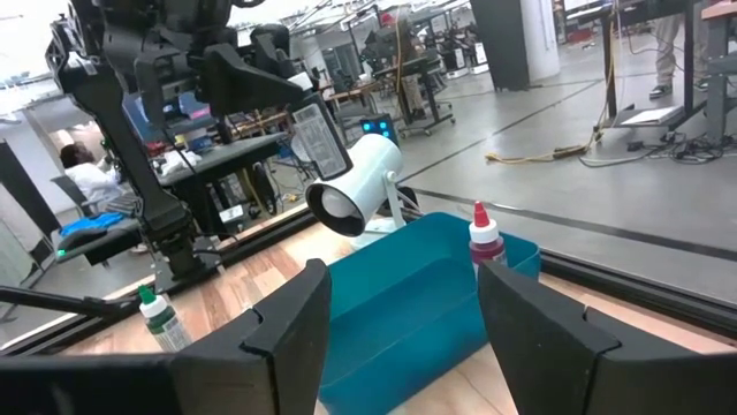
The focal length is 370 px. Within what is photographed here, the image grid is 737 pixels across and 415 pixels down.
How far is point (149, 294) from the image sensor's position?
457 mm

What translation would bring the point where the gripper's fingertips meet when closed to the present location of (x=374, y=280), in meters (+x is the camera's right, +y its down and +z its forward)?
(-0.004, 0.075, 0.385)

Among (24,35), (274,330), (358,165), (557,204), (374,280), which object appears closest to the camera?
(274,330)

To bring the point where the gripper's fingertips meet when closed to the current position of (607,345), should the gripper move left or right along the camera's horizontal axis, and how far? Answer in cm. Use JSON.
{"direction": "right", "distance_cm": 2.8}

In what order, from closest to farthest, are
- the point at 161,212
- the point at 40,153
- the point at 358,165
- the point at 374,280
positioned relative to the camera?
the point at 374,280
the point at 358,165
the point at 161,212
the point at 40,153

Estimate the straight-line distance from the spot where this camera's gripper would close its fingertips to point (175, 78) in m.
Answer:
0.269

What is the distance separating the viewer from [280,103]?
321mm

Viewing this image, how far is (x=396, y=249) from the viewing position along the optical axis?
503mm

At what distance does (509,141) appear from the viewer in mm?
3916

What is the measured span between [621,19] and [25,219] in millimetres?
6388

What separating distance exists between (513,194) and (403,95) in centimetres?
270.4

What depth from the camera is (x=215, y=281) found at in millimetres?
699

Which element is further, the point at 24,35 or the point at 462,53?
the point at 462,53

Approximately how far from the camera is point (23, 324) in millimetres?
3134

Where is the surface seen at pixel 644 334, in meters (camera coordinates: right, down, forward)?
(0.047, 0.021, 0.063)

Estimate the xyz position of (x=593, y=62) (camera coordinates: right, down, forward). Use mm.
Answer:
(2995, -1965, 4946)

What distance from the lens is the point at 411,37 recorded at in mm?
4720

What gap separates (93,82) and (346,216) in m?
0.438

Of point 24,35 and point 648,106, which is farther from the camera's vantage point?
point 24,35

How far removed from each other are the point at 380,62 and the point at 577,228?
3467mm

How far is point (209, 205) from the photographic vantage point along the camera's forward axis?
1.244 metres

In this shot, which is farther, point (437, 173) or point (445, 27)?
point (445, 27)

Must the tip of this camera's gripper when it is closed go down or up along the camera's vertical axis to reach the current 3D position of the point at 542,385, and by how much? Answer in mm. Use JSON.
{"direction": "down", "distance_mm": 17}

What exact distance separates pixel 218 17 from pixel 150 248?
1.713 ft

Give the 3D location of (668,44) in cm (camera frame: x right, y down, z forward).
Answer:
(266.8, -147.7, 329.8)

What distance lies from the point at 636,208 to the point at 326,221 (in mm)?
2188

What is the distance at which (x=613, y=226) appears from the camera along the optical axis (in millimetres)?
2017
